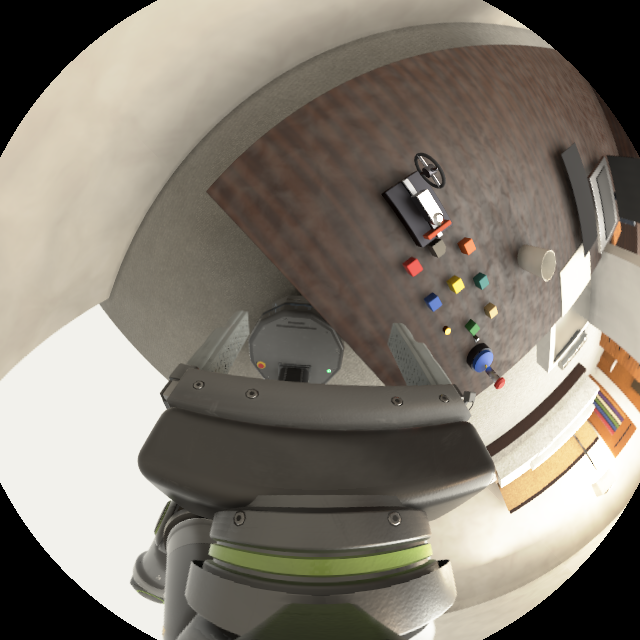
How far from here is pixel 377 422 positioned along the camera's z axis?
61 millimetres

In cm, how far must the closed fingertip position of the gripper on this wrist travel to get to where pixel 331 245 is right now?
28.6

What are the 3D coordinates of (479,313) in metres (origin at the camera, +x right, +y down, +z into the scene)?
(0.424, -0.017, 0.467)

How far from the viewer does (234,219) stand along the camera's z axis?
378 mm

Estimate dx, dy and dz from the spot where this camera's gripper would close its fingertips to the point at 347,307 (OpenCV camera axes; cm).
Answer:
(5.9, -3.3, 29.9)

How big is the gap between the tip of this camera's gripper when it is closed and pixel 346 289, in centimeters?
29.5

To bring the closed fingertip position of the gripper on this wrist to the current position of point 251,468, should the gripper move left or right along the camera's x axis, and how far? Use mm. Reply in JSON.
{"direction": "left", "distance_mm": 17}

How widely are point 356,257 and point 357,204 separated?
0.11m

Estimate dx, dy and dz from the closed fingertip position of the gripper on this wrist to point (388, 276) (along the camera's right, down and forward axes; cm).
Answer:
(14.3, -9.8, 26.7)

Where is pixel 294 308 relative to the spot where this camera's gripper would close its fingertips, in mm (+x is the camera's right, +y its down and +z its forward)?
(-123, -62, 876)

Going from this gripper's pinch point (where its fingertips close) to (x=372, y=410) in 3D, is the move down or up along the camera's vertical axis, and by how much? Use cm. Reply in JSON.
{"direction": "down", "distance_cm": 2.3}

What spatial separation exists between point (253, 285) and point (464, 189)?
3.696 feet

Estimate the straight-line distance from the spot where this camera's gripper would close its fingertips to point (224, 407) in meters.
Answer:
0.11

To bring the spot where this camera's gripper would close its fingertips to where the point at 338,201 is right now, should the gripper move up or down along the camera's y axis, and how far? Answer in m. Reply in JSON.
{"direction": "up", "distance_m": 0.231}

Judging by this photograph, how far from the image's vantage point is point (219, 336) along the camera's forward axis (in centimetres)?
12.0

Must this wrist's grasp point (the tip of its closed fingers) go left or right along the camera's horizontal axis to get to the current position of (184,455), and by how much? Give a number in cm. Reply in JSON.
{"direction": "left", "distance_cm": 3.6}

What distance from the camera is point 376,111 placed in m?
0.28

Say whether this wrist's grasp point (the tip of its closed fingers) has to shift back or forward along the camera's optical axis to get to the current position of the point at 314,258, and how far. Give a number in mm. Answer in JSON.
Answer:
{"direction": "forward", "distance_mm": 253}

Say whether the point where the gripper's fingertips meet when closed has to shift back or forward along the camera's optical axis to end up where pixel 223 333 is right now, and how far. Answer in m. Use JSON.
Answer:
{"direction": "back", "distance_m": 0.041}

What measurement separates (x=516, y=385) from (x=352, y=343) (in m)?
2.57
